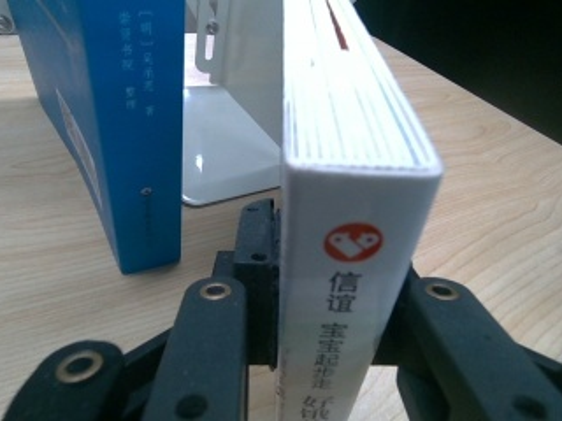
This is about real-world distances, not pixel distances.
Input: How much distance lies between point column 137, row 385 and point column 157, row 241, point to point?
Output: 10.4cm
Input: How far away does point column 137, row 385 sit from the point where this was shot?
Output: 6.5cm
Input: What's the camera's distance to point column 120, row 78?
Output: 11.0cm
